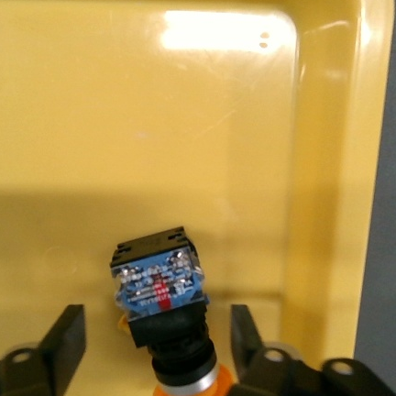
1. Which sits further from the lens, the spot at x=296, y=386 or the spot at x=387, y=245?
The spot at x=387, y=245
2. what depth is the spot at x=265, y=306 at
0.181 m
3. Looking at this photo, what's the depth of the spot at x=239, y=359?
0.134 m
4. Range to the yellow tray at x=61, y=117?
0.149 m
5. Between the spot at x=361, y=191 and the yellow tray at x=61, y=117, how far is it?
0.128 m
6. Depth of the spot at x=77, y=361 from the viewer?
0.144 m
